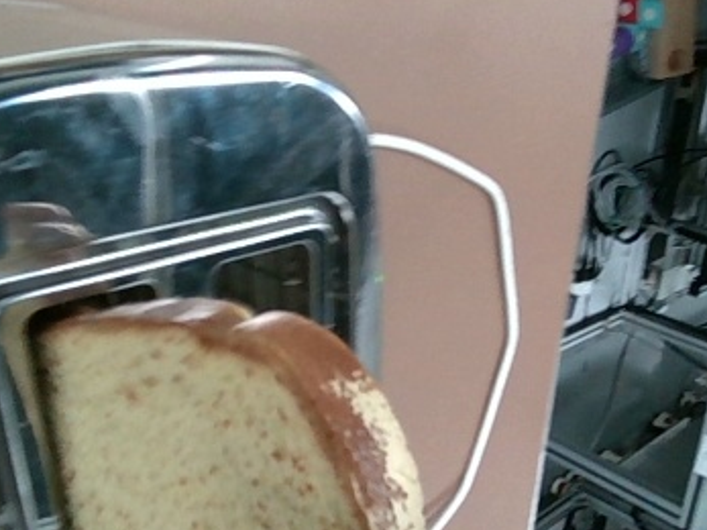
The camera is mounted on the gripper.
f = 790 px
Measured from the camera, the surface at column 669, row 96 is 2.03 meters away.
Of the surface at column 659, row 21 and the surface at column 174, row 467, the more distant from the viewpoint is the surface at column 659, row 21.
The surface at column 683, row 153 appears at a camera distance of 2.12 meters.
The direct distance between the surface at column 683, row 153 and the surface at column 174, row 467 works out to 2.18 meters.
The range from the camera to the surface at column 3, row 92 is 0.18 meters.
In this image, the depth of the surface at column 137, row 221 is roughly 0.21 meters.
